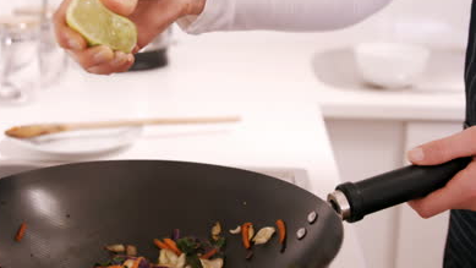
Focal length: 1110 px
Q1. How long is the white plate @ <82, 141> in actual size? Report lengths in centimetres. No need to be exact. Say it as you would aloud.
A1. Seventeen centimetres

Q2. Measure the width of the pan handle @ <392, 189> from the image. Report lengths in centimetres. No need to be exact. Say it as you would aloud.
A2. Three centimetres

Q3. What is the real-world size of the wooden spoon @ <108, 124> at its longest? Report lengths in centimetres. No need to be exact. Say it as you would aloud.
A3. Thirty centimetres

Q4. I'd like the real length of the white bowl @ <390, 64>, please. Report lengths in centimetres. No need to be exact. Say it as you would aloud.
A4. Eleven centimetres

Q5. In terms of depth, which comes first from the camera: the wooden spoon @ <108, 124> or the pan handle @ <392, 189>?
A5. The pan handle

